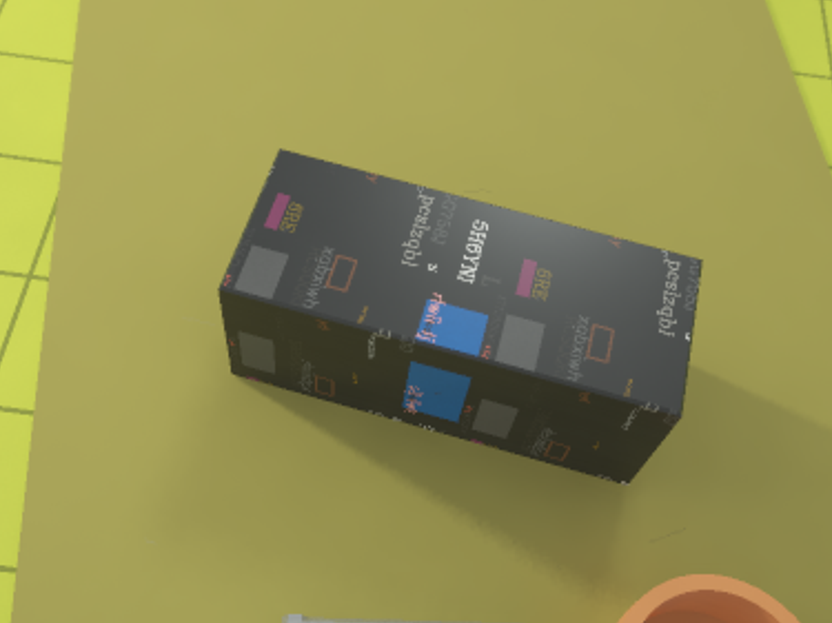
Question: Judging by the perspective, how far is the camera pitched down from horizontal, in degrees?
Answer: Approximately 59°

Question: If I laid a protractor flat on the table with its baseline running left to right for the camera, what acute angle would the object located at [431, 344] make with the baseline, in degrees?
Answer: Approximately 15°

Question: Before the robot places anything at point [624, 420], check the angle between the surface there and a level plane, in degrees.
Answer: Approximately 90°

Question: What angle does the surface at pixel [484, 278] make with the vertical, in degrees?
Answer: Approximately 90°

